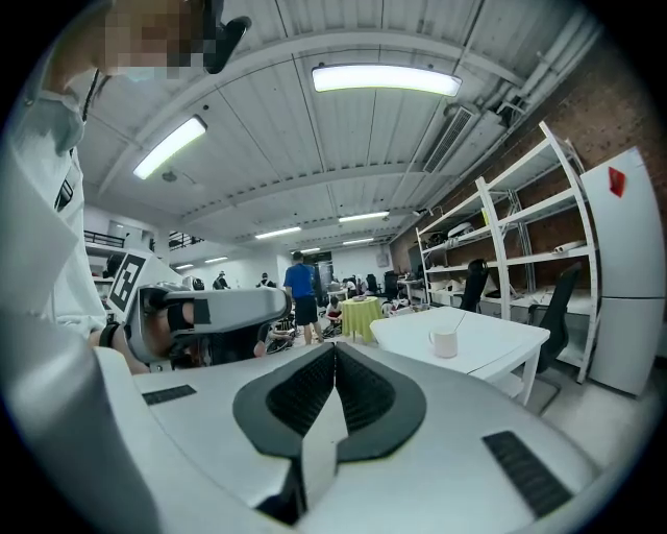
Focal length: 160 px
What's the length of the vector from point (226, 261) to point (293, 171)?
(1) 6.07 meters (2) 4.33 meters
2

Point (226, 261) vs point (422, 171), which is nearer the lens?
(1) point (226, 261) (2) point (422, 171)
2

Depth estimate for point (343, 235), please.
(1) 2.53 meters (2) 5.37 meters
2

Identify whichever of point (320, 213) and point (293, 171) lies farther from the camera.
(1) point (320, 213) (2) point (293, 171)
1

Point (289, 215) — depth?
(1) 3.93 meters (2) 2.00 meters (3) 5.51 meters (4) 2.80 meters
1

So how far away from us is point (416, 219) in this picture?
(1) 4.40 meters (2) 2.70 meters
1

